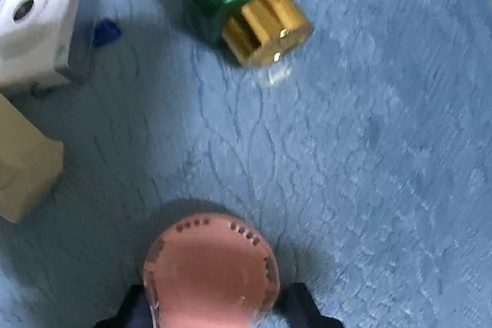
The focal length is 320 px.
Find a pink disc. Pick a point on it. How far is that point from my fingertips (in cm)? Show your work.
Where the fingertips would meet: pixel (222, 296), depth ≈ 12.9 cm
Pink disc: pixel (210, 272), depth ≈ 10.1 cm
Ahead = object depth - fingertip depth = 10.1 - 12.9 = -2.8 cm
Right of the fingertips ≈ -0.4 cm
Down from the fingertips ≈ -1.6 cm
Total distance = √(ahead² + right² + down²) = √((-2.8)² + (-0.4)² + (-1.6)²) = 3.2 cm
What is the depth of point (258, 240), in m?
0.105
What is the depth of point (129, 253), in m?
0.119
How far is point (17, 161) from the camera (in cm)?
9.2
